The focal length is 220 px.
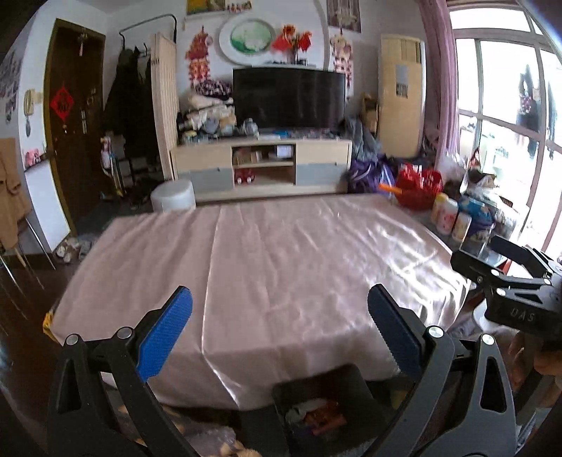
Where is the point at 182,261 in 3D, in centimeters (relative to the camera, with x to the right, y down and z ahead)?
(-22.8, 8.1, 45.7)

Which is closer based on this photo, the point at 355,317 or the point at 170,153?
the point at 355,317

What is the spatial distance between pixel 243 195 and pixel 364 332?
1.571 m

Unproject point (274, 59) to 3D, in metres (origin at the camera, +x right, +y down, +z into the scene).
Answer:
(-0.075, -1.612, 1.634)

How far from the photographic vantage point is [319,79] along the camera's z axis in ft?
5.593

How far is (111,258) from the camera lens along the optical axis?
0.449 metres

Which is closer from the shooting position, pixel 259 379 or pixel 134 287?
pixel 259 379

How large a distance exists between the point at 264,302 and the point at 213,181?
1469 mm

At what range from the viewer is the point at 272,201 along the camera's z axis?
0.733m

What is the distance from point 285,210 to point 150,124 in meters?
1.715

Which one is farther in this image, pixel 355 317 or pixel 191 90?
pixel 191 90

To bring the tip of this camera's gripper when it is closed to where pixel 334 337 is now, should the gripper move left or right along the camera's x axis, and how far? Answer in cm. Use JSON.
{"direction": "right", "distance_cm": 8.5}

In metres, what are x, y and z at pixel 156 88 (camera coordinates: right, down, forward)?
(-0.903, -0.993, 1.134)

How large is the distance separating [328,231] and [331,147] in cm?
128.2

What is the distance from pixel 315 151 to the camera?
1.644 meters

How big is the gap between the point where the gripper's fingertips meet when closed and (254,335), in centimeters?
22.7

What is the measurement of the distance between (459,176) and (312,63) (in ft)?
6.005

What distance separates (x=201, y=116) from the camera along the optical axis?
158.2 cm

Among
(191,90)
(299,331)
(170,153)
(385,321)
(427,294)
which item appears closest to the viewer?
(385,321)

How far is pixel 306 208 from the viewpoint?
69.2 cm

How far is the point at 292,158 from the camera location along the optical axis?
1703 mm

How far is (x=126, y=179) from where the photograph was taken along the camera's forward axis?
5.807ft

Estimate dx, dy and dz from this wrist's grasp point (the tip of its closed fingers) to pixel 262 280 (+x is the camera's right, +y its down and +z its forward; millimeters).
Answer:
(-38, 71, 286)

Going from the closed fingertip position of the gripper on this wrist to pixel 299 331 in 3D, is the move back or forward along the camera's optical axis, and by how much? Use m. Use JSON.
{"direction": "forward", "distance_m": 0.184}

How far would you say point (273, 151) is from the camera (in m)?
1.734

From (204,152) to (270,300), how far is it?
1468 millimetres

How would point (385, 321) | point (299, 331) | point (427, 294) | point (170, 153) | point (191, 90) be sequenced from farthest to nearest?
point (191, 90) → point (170, 153) → point (427, 294) → point (299, 331) → point (385, 321)
